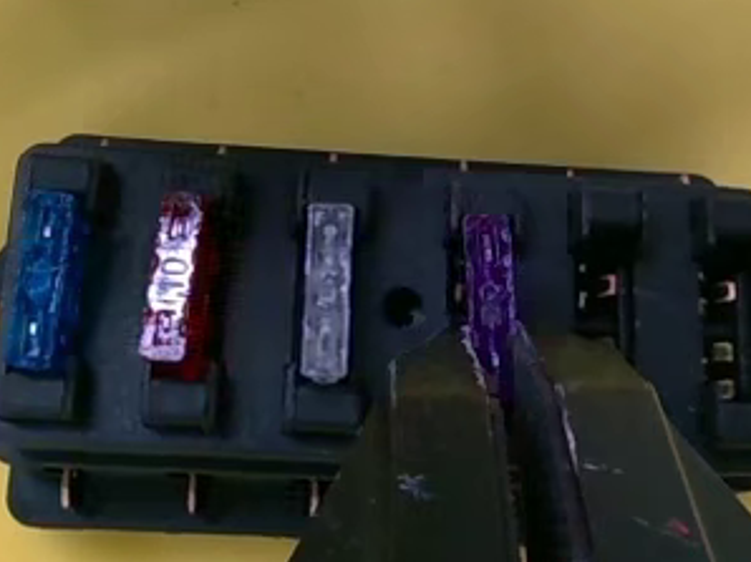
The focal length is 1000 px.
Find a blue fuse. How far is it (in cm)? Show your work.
Location: (44, 313)
Edges: (37, 374), (58, 191)
Size in pixels = sqrt((58 - 37)**2 + (374 - 191)**2) = 184 px
Real size ~ 2.1 cm
Distance from the camera = focal length * real size / size in pixels = 1000 * 2.1 / 184 = 11.4 cm
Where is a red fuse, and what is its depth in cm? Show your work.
Location: (180, 313)
Edges: (172, 377), (192, 191)
Size in pixels = sqrt((192 - 172)**2 + (377 - 191)**2) = 187 px
Real size ~ 2.2 cm
Distance from the camera = focal length * real size / size in pixels = 1000 * 2.2 / 187 = 11.8 cm
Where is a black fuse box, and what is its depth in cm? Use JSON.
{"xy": [122, 439], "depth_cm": 11.1}
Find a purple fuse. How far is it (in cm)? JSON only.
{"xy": [487, 235], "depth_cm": 11.5}
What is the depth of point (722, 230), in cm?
11.8
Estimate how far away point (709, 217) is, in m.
0.12
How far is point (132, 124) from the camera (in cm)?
14.5
